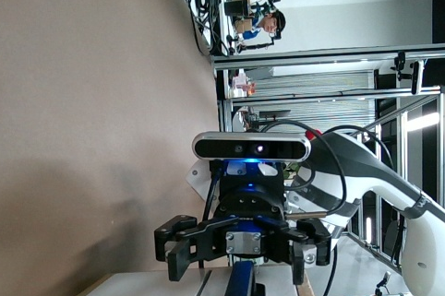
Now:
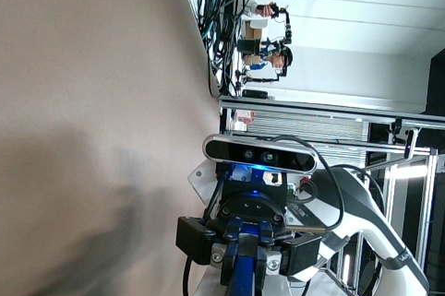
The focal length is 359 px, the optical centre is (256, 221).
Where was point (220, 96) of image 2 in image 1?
[211, 56]
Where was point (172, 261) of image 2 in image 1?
hidden
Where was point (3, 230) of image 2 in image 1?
out of view
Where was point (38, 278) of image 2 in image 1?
[19, 198]
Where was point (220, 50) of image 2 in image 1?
[203, 4]
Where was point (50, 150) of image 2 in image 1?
[9, 61]
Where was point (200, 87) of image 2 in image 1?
[187, 42]
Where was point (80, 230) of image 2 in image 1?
[64, 160]
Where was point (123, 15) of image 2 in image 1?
out of view
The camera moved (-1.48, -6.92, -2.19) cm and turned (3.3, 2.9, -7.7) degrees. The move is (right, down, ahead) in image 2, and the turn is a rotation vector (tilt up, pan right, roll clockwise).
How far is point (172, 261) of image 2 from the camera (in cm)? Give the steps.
Same point in image 1: hidden, so can't triangulate
Estimated depth ≈ 74.6 cm
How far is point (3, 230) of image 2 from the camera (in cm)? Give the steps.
Same point in image 1: out of view, so can't triangulate
Estimated depth ≈ 22.8 cm
